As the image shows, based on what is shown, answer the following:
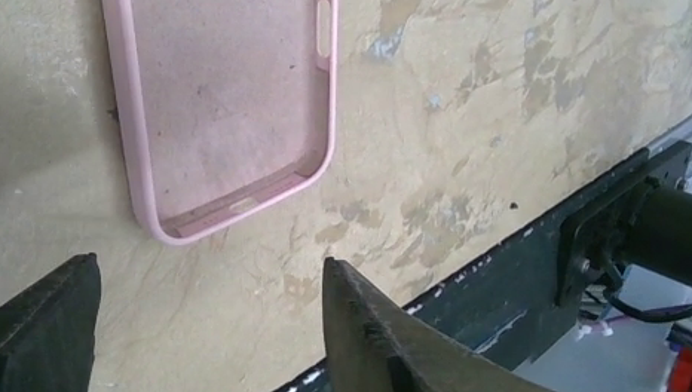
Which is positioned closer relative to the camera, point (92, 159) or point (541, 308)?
point (92, 159)

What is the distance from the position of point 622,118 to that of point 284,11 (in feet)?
1.106

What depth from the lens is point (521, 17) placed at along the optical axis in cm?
31.3

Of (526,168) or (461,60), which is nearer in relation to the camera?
(461,60)

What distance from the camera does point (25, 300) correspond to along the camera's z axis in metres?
0.105

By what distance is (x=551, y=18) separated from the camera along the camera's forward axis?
0.336m

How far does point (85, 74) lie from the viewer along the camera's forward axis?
0.515ft

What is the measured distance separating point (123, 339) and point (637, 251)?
40.1cm

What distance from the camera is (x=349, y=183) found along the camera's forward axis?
0.261 meters

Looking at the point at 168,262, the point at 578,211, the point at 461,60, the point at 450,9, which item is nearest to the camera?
the point at 168,262

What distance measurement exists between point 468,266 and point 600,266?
144 mm

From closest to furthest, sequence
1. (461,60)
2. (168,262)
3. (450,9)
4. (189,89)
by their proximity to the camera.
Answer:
(189,89)
(168,262)
(450,9)
(461,60)

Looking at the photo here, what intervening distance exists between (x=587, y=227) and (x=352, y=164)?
25.2 cm

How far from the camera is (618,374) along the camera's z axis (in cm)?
69.9

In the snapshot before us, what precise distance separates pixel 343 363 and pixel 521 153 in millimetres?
273

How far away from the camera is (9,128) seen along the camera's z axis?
147mm

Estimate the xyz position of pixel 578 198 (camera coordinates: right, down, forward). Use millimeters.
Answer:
(150, 1, 450)

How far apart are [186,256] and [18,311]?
0.359 feet

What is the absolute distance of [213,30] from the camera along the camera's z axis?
7.12 inches

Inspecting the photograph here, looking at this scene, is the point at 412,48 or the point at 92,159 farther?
the point at 412,48

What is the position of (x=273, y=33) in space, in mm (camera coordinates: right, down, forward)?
(-23, -51, 198)

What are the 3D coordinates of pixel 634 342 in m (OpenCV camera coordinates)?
(0.285, 0.146, 0.700)

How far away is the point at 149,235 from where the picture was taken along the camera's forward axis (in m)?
0.193
